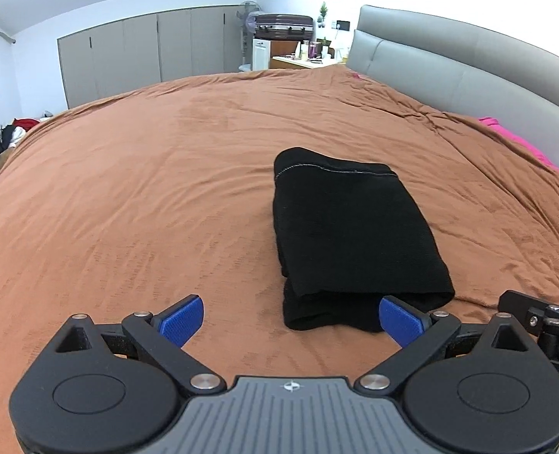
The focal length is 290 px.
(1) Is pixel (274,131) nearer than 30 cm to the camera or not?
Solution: no
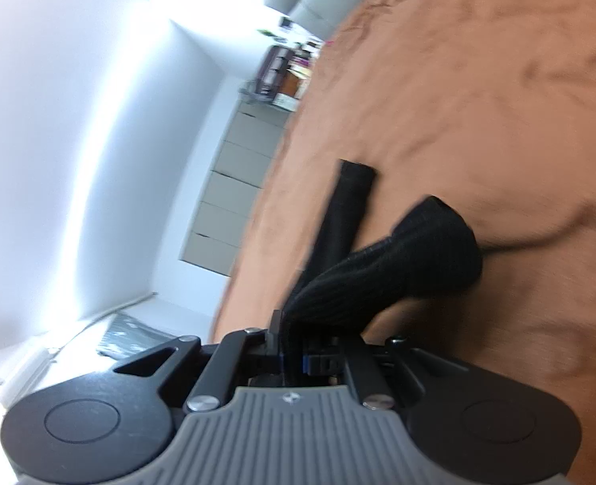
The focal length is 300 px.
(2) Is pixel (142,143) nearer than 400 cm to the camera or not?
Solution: yes
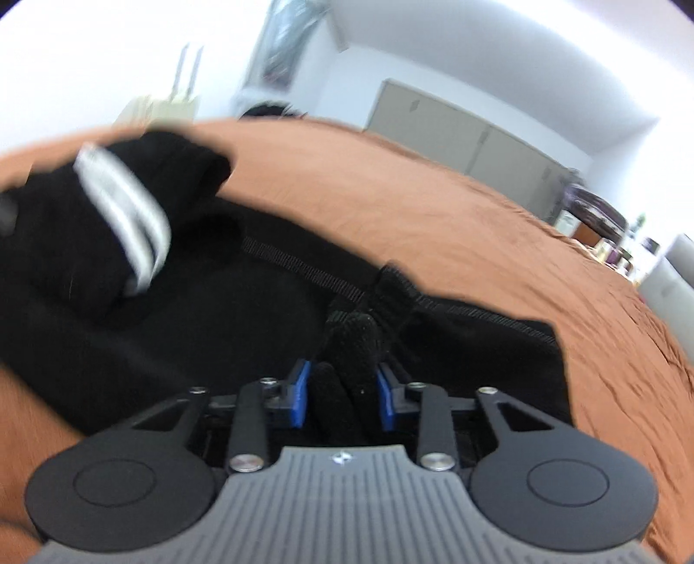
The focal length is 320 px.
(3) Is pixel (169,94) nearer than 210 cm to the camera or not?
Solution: yes
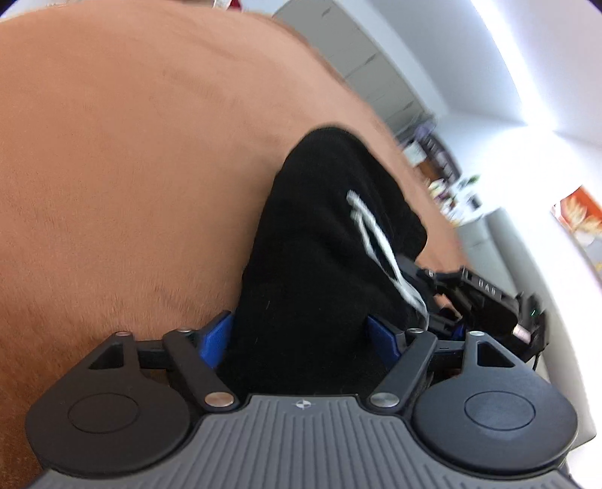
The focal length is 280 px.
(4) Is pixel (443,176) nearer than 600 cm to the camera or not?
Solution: yes
